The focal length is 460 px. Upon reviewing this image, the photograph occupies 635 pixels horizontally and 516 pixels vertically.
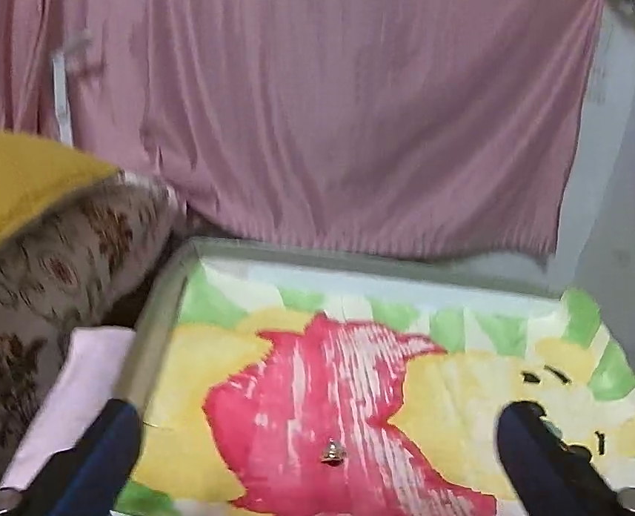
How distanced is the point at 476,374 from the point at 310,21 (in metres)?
1.066

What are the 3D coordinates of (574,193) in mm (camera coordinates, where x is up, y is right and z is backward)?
(222, 856, -1342)

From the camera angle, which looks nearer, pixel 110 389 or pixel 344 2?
pixel 110 389

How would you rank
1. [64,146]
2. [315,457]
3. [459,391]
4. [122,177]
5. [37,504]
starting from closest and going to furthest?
[37,504]
[315,457]
[459,391]
[64,146]
[122,177]

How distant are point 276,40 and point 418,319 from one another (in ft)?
3.300

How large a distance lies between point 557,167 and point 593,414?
1.215 meters

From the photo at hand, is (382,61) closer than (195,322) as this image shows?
No

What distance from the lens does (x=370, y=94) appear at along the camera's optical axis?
117.8 centimetres

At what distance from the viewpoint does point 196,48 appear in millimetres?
1110

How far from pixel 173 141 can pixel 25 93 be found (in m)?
0.482

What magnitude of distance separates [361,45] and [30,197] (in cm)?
91.8

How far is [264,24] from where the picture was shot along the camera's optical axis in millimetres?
1094

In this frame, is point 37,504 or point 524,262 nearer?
point 37,504

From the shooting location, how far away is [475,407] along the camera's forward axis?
266 millimetres

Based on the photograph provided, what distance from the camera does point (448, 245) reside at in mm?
1374

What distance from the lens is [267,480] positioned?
0.194m

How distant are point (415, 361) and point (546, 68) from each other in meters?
1.218

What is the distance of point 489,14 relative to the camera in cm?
105.9

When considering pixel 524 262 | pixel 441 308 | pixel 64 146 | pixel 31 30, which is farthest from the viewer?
pixel 524 262

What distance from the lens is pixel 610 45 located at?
112.7 centimetres

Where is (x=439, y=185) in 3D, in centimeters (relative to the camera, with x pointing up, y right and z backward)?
(21.5, 35.8, -130.5)

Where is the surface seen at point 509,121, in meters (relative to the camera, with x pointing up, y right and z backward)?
(0.404, 0.561, -1.217)

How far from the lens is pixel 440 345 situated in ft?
1.070
